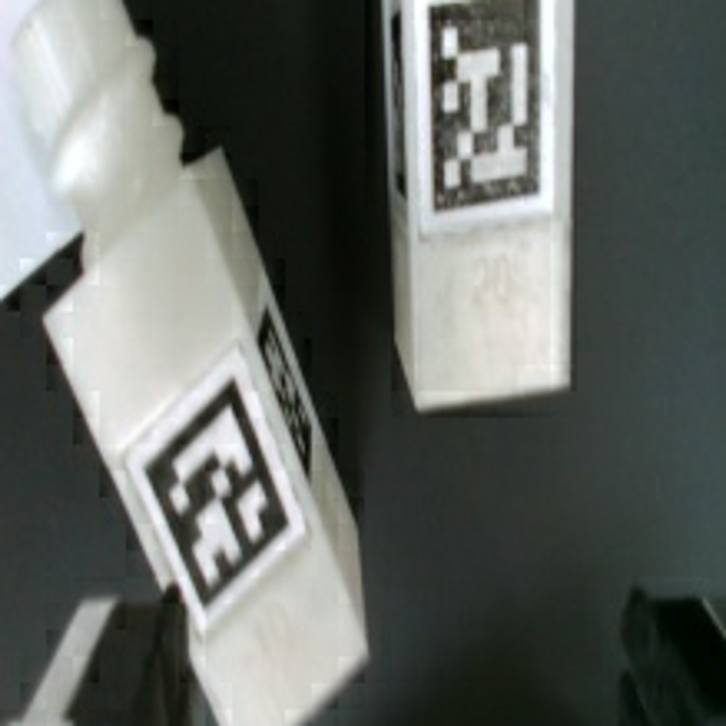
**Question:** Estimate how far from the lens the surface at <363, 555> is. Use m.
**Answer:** 0.138 m

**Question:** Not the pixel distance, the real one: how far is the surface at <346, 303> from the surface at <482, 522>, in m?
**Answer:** 0.050 m

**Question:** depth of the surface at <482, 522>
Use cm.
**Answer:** 14.0 cm

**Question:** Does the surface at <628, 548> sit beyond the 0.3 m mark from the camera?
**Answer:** No

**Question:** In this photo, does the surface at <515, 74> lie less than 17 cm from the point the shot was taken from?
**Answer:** Yes

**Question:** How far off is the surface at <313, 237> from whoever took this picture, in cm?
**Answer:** 12.5 cm

